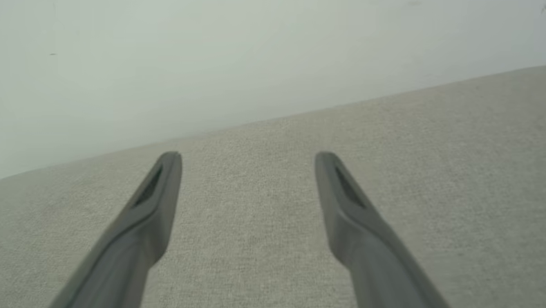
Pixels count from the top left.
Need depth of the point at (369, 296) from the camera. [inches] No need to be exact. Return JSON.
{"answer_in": 3}

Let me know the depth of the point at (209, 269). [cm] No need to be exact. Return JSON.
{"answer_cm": 28}

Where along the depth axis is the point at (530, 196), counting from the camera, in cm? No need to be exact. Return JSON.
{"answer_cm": 27}

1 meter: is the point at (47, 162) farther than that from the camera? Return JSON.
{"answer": false}

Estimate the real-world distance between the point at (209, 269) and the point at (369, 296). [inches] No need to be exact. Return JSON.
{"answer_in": 9}

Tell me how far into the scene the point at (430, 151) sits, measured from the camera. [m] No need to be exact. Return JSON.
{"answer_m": 0.33}

